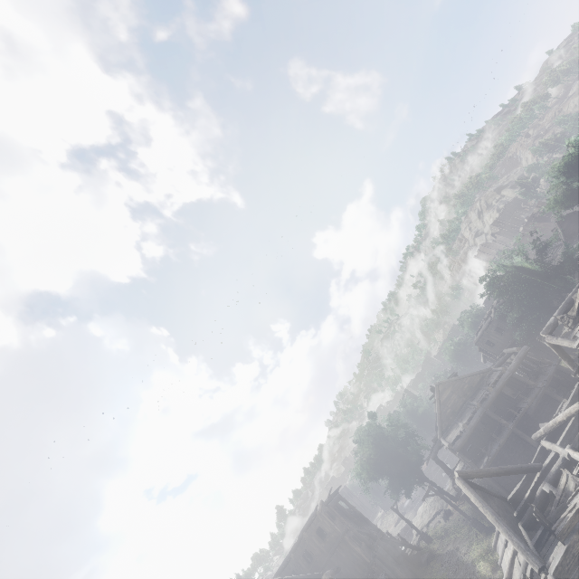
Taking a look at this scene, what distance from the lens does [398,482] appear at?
115 feet

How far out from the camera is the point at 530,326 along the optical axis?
31.0 metres

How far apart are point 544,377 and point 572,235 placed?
2841 centimetres

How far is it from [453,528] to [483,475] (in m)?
18.0

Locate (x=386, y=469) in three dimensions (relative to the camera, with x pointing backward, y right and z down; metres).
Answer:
(-36.19, 12.16, 22.45)

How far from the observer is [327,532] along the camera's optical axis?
1041 inches

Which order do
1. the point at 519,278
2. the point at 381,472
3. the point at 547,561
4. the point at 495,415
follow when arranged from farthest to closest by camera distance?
the point at 381,472, the point at 519,278, the point at 495,415, the point at 547,561

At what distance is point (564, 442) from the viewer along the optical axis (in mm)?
15641

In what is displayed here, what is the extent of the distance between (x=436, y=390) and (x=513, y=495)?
12.5 meters

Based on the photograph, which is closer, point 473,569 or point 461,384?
point 473,569

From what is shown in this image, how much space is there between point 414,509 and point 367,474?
36.8 metres

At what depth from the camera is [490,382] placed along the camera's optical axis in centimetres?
2725

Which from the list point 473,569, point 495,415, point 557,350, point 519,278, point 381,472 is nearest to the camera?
point 557,350

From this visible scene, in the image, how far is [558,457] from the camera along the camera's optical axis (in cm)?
1547

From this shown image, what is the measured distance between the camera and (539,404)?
85.6 ft

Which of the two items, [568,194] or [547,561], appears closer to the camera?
[547,561]

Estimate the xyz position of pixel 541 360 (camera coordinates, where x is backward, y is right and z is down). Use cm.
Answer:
(-2564, 2232, 629)

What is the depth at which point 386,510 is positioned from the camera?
2995 inches

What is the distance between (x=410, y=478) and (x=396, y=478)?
174 cm

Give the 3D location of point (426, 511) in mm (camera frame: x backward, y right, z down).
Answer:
(-42125, 19944, 32318)

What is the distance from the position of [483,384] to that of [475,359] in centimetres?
5142

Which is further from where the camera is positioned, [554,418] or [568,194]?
[568,194]

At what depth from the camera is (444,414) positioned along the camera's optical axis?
95.0 feet
